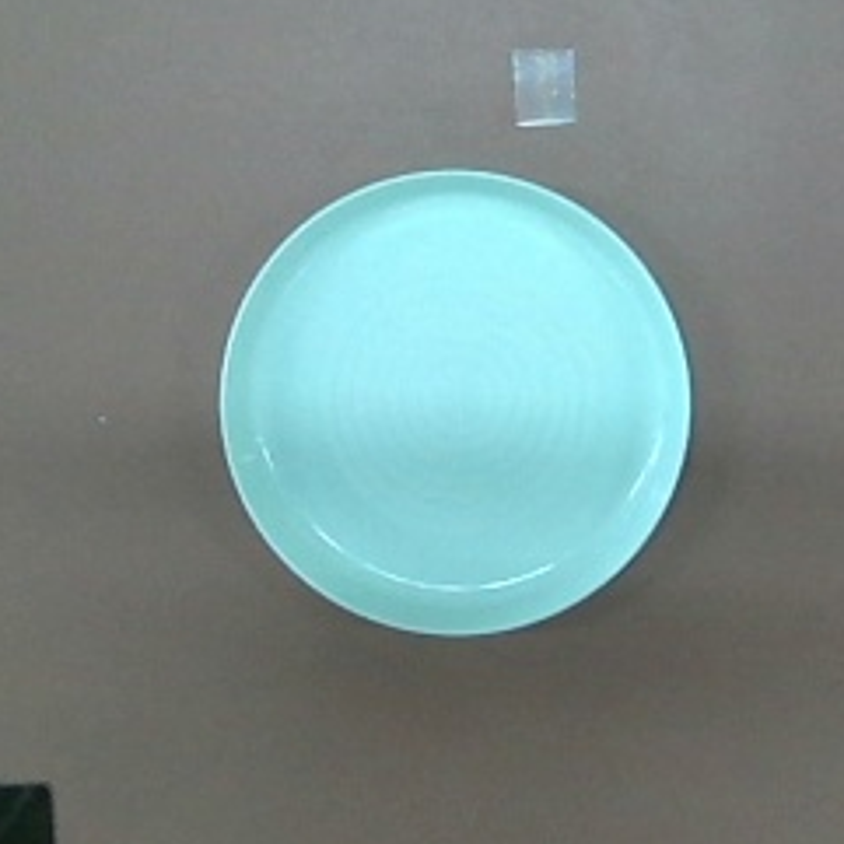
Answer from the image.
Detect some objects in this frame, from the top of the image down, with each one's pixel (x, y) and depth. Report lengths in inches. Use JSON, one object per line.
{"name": "clear plastic tape piece", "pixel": [544, 85], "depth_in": 21.3}
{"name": "light turquoise plate", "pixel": [453, 400], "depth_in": 21.7}

